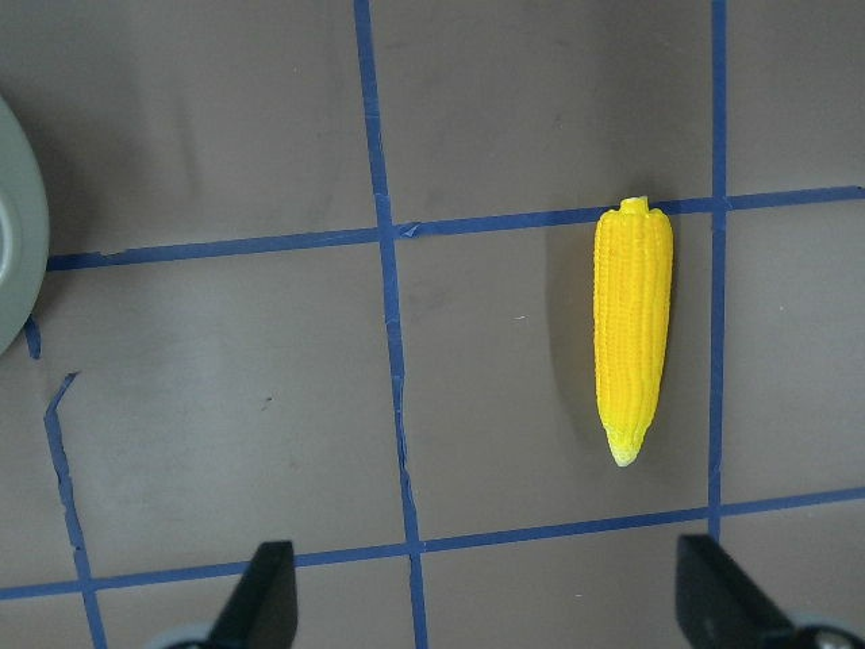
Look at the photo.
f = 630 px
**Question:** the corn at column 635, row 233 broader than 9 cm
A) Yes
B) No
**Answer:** B)

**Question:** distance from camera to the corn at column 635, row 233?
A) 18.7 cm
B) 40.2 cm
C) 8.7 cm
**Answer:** B)

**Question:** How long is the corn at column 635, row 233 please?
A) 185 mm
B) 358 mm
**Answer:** A)

